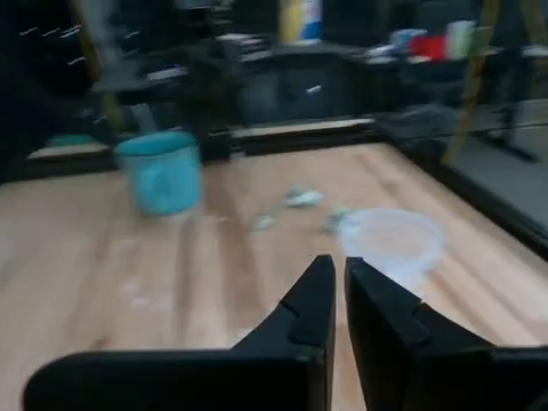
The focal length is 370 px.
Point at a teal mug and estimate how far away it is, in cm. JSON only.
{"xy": [156, 155], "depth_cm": 47.8}
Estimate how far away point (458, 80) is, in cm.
278.0
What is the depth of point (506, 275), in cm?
40.2
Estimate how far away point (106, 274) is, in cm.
41.4
